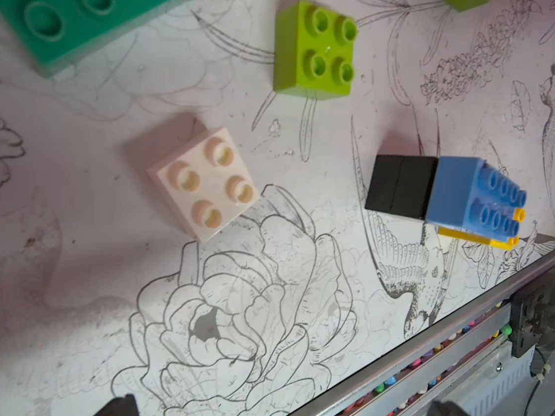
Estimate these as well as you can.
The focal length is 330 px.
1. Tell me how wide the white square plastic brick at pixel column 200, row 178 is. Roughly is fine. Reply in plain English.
From the image, the width of the white square plastic brick at pixel column 200, row 178 is estimated at 32 mm.
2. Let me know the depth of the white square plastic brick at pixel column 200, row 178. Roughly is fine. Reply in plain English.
The distance from the camera to the white square plastic brick at pixel column 200, row 178 is 124 mm.
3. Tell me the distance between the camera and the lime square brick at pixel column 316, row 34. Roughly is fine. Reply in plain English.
The lime square brick at pixel column 316, row 34 is at a depth of 138 mm.
